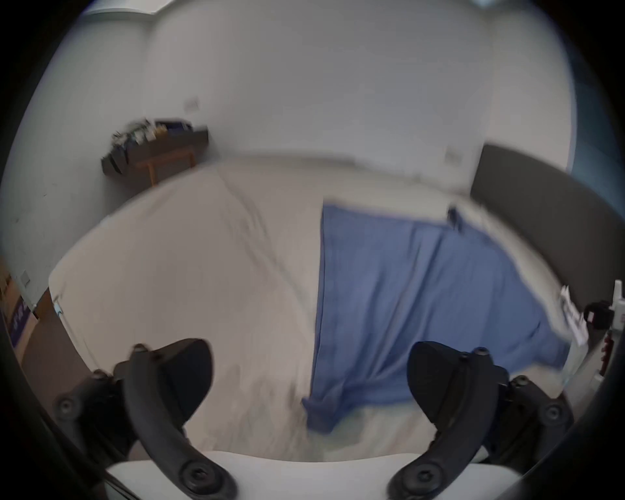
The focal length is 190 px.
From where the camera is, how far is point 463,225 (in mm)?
531

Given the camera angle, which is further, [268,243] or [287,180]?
[287,180]

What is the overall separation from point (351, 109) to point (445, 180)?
0.914 meters

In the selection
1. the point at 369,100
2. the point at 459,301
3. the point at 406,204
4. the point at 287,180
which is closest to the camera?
the point at 459,301

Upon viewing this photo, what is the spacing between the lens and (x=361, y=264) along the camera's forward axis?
1.103 feet

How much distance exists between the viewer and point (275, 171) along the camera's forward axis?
33.38 inches

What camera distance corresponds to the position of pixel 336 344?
21.5 cm

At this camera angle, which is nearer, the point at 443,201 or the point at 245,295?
the point at 245,295

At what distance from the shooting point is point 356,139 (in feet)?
3.767

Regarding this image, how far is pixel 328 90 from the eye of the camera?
95.3 cm

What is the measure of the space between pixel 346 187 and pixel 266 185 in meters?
0.310

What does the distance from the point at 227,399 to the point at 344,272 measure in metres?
0.258

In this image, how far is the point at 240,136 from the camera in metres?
1.232

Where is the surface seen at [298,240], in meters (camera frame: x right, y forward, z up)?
(-0.029, 0.389, 0.023)

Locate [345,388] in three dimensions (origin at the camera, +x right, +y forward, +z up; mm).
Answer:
(36, 169, -154)

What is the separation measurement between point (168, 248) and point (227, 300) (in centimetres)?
22.4

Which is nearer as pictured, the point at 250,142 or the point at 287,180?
the point at 287,180

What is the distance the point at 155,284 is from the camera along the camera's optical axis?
0.826 ft

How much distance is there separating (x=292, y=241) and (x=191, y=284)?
21.3 cm

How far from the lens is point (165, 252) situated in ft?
1.055

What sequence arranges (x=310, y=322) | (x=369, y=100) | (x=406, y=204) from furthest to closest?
(x=369, y=100) → (x=406, y=204) → (x=310, y=322)

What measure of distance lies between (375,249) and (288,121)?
1.248 meters

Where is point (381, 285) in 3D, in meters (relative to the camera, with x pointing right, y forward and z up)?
(0.117, 0.297, -0.059)
